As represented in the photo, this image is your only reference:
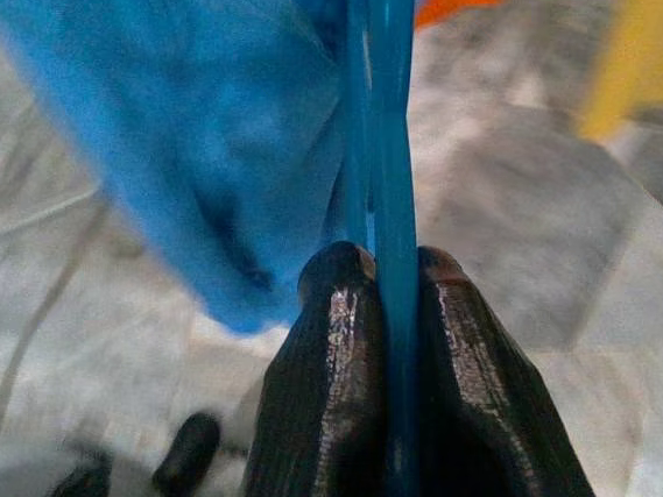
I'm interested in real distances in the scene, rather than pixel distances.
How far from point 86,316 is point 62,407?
0.514 feet

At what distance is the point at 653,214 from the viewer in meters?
0.774

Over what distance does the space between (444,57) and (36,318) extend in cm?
93.3

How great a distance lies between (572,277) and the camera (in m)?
0.744

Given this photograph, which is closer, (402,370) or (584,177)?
(402,370)

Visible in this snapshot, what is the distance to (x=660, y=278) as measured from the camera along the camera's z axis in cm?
72.4

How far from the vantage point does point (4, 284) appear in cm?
92.1

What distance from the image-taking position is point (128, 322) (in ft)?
2.753

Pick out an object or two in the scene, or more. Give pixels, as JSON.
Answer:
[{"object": "hanger bar", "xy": [379, 141]}]

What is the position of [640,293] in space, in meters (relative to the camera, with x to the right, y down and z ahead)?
(0.479, 0.071, 0.718)

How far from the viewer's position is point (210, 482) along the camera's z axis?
2.299 feet

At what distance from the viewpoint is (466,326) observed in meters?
0.066

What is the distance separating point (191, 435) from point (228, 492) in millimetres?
99

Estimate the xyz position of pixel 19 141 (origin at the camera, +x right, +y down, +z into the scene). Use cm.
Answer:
(-69.8, -24.0, 106.9)

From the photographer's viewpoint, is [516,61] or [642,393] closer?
[642,393]

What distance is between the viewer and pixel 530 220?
798 millimetres

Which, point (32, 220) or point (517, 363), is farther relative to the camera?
point (32, 220)

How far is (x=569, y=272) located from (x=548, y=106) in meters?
0.335
